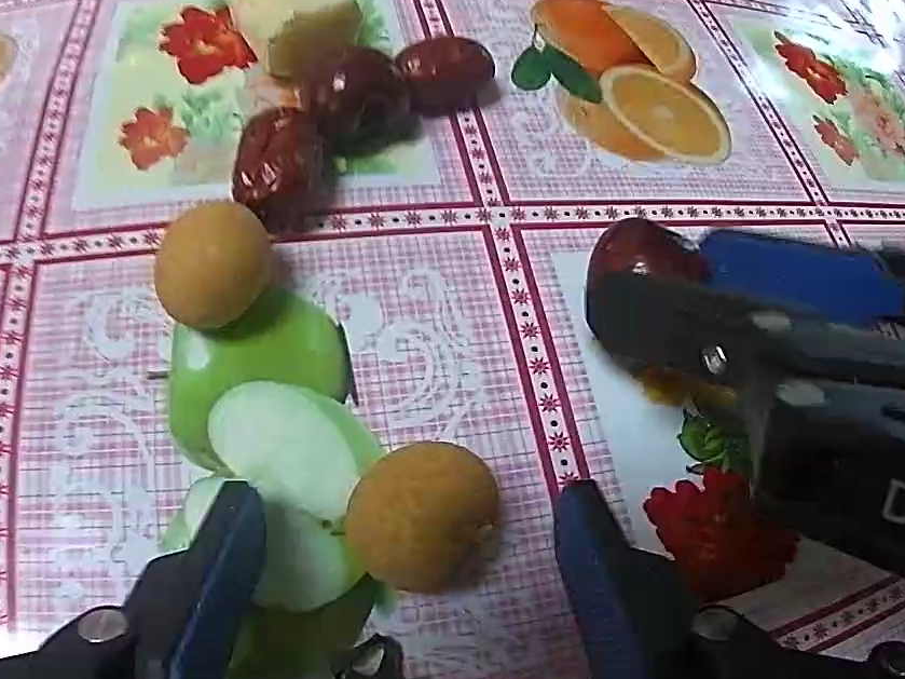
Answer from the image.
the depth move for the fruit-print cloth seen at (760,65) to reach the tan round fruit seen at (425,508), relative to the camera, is closer
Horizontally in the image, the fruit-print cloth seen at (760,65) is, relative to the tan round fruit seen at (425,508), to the right.
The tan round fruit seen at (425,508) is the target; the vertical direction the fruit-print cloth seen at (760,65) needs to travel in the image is down.
